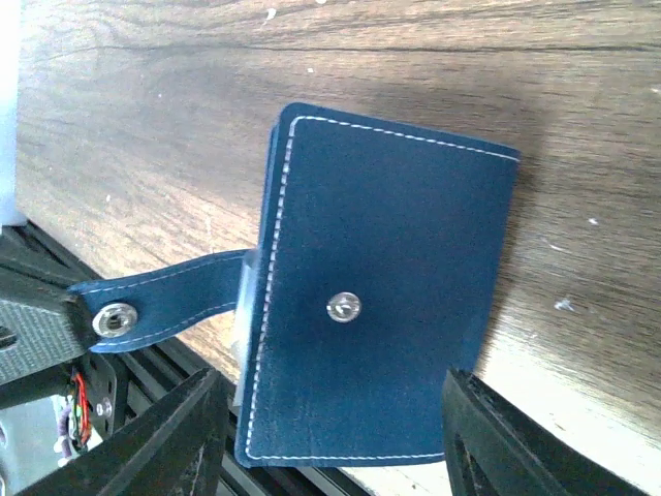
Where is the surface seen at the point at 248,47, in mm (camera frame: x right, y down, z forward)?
(-42, -105, 209)

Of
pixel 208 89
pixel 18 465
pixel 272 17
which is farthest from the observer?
pixel 18 465

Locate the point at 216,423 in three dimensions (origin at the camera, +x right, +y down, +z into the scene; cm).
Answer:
(-2.5, 4.0, 9.1)

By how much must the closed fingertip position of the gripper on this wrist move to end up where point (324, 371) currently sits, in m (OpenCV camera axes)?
(-0.003, 0.000, 0.016)

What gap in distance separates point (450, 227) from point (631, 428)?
0.075 metres

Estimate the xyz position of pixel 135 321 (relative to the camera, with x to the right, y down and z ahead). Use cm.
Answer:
(-4.9, 1.9, 10.3)

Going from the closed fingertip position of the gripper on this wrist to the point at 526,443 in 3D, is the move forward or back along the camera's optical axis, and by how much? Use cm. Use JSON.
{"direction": "back", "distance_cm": 3.4}

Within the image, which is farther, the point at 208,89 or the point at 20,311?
the point at 208,89

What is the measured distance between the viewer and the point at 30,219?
501 millimetres

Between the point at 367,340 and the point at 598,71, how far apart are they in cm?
10.1

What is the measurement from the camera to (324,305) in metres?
0.107

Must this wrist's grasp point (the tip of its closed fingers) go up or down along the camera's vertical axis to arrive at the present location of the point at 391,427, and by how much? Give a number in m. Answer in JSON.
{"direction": "down", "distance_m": 0.020}

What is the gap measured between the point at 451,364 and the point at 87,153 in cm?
35.8

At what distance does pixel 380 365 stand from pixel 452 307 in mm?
28

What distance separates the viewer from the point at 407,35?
0.494 ft

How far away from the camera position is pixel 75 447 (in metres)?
0.369

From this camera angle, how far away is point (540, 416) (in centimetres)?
12.7

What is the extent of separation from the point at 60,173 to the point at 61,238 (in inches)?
2.55

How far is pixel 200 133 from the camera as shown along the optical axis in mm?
238

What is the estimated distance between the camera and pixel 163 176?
0.879 ft

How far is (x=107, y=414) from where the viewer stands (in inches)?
12.64

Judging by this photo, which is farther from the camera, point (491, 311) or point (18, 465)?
point (18, 465)

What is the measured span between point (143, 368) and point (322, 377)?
236 millimetres

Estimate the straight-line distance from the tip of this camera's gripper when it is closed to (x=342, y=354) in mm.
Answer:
18

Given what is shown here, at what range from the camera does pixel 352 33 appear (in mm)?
166

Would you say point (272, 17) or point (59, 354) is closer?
point (59, 354)

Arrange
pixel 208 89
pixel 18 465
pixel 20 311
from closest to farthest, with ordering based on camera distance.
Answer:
pixel 20 311
pixel 208 89
pixel 18 465
